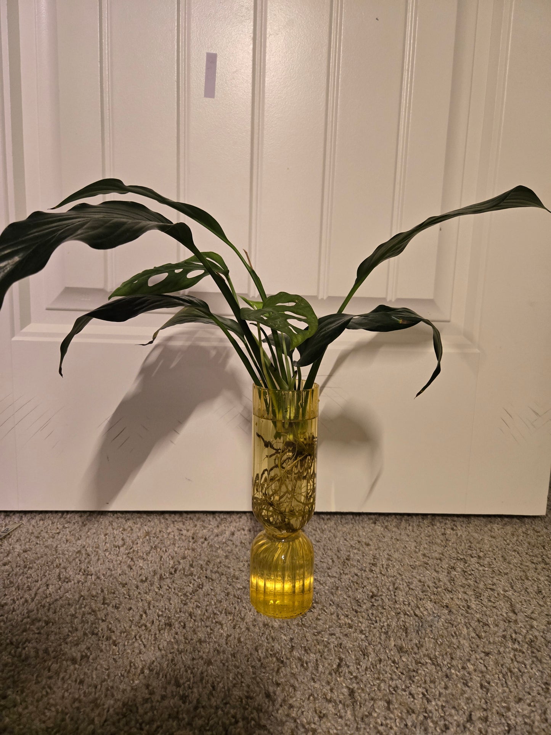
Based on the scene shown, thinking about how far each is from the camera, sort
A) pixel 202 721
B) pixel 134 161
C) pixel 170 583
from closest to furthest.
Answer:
pixel 202 721
pixel 170 583
pixel 134 161

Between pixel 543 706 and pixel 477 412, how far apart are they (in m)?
0.51

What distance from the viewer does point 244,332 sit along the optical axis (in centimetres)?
55

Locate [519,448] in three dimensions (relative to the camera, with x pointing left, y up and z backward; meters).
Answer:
(-0.48, -0.16, -0.93)

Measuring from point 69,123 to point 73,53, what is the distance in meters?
0.11

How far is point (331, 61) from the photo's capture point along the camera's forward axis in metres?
0.82

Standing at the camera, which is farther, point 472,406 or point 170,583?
point 472,406

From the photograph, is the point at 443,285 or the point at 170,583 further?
the point at 443,285

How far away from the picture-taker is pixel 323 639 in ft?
1.93

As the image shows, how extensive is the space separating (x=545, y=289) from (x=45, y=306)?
0.94 metres

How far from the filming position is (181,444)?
0.91m

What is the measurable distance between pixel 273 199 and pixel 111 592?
69 cm

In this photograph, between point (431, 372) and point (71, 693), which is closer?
point (71, 693)

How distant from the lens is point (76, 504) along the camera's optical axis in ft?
2.97

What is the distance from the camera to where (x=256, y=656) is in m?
0.56

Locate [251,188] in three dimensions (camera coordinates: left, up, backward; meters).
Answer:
(0.04, 0.33, -0.86)

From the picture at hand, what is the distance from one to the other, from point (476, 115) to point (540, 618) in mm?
822

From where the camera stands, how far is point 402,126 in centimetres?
85

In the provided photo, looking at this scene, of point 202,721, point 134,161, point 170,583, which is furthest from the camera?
point 134,161

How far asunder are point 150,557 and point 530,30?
110 centimetres

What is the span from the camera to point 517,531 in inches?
35.2

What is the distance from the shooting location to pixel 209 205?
86cm

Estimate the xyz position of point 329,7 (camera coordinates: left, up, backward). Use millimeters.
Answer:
(-92, 615, -805)
